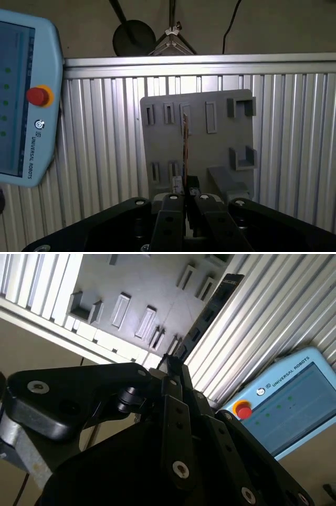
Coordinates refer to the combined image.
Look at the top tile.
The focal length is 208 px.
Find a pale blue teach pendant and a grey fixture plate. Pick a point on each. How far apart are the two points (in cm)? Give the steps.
Pale blue teach pendant: pixel (23, 95), depth ≈ 35.0 cm
Grey fixture plate: pixel (210, 146), depth ≈ 39.4 cm
Offset across the image ≈ 33.9 cm
Depth offset = 39.4 − 35.0 = 4.4 cm
Straight-line distance = √(offset across the image² + depth offset²) = √(33.9² + 4.4²) = 34.2 cm
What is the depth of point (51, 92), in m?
0.344
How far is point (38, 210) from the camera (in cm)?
41.7
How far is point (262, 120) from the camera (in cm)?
39.6
